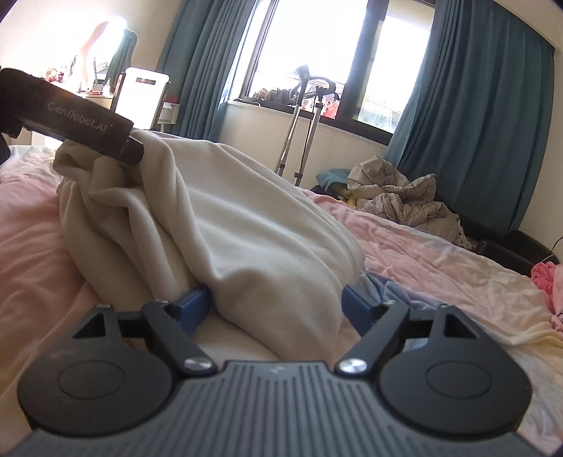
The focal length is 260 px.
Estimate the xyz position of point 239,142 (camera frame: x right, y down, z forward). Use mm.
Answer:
(-266, -611, 1841)

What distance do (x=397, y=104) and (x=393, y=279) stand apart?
170.3 cm

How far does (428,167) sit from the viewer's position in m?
1.482

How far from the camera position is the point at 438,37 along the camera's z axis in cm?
115.8

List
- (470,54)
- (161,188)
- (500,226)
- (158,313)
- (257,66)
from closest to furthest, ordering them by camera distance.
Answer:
(158,313) < (161,188) < (470,54) < (500,226) < (257,66)

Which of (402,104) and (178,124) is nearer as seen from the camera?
(402,104)

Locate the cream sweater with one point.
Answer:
[246,218]

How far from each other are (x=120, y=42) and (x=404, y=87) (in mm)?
2002

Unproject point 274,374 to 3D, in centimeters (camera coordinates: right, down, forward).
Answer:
(0.0, 3.4, 5.3)

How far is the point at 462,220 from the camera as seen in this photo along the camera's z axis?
145.4cm

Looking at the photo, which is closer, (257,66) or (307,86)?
(307,86)

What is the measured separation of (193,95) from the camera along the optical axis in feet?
5.670

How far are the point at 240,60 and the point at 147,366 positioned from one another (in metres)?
2.062

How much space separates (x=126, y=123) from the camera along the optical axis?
4.00 inches

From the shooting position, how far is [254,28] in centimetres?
159.3

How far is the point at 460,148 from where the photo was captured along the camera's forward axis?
137.7 centimetres

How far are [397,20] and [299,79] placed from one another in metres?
1.085

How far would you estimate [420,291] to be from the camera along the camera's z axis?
0.350 metres
